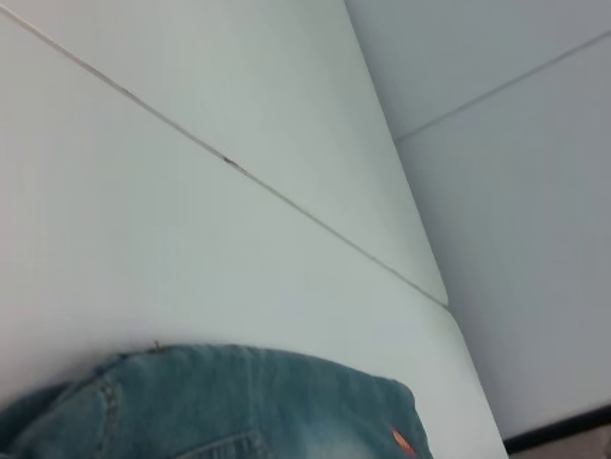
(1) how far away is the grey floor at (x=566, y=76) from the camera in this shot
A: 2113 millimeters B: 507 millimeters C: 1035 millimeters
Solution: C
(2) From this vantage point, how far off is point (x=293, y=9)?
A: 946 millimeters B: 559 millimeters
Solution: A
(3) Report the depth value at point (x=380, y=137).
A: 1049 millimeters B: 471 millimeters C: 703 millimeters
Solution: A
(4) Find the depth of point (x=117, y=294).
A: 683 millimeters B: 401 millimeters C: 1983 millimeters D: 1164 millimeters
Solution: B
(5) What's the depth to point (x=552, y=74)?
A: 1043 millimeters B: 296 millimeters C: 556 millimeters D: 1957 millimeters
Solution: A
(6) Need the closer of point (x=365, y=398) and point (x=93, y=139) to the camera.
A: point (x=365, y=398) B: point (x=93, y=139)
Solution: B
